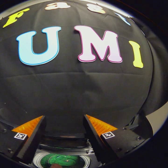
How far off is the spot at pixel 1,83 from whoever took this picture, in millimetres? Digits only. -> 344
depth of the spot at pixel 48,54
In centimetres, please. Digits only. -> 40.0
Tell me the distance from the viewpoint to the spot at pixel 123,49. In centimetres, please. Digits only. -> 49.8
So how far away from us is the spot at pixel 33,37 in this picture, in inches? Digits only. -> 13.2
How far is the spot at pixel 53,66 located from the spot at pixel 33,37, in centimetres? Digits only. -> 29.7
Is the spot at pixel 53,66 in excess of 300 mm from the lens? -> yes
